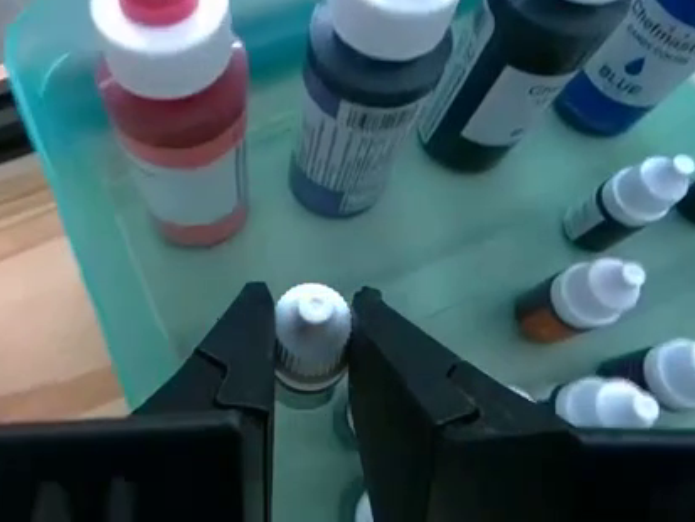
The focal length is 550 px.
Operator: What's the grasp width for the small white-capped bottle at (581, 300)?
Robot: roughly 1.8 cm
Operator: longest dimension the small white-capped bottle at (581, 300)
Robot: roughly 4.1 cm
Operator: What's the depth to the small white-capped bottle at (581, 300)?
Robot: roughly 14.7 cm
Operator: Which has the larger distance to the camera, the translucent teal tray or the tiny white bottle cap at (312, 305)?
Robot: the translucent teal tray
